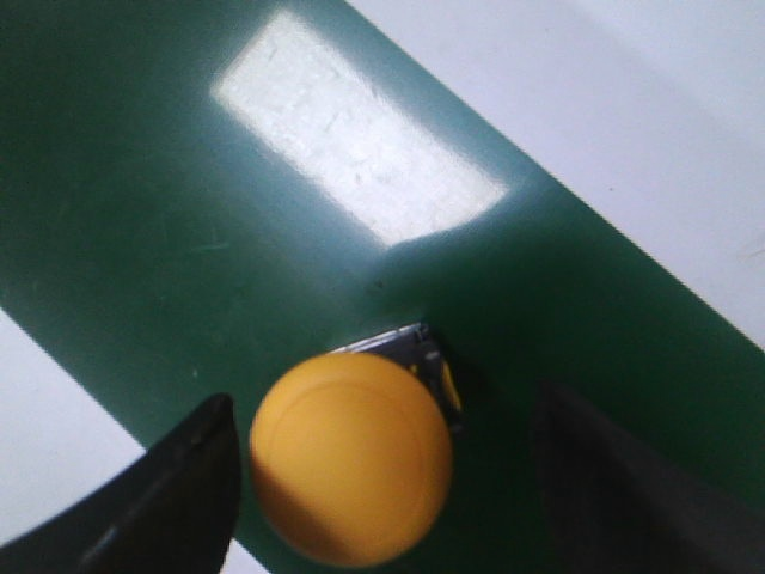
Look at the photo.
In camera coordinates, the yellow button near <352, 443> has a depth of 96 millimetres.
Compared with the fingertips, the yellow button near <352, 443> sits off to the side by 7 millimetres to the left.
